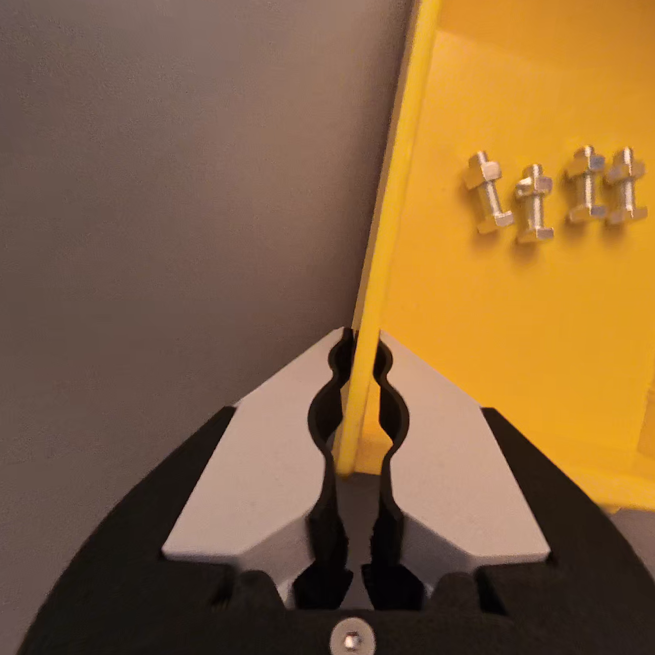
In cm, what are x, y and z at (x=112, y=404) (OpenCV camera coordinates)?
(-10.8, 4.1, 21.0)

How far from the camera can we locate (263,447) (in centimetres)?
8.4

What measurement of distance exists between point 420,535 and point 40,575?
0.786 ft

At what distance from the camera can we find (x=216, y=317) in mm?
213

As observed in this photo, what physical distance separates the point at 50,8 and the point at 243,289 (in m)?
0.15

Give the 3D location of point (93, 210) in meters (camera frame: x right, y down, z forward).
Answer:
(-0.111, -0.055, 0.210)

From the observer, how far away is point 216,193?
0.21 meters

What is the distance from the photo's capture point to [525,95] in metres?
0.21

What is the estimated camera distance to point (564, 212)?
0.699ft

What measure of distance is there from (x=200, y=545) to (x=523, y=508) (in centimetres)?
5.6

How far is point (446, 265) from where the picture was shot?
0.21 metres

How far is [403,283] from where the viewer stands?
206 millimetres

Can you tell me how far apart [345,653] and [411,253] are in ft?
0.60

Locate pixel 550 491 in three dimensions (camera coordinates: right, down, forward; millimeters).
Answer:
(42, 31, 68)

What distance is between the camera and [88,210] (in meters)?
0.21

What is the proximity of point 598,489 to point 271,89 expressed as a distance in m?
0.25

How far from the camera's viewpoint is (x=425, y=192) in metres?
0.21

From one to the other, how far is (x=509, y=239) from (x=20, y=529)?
296 mm
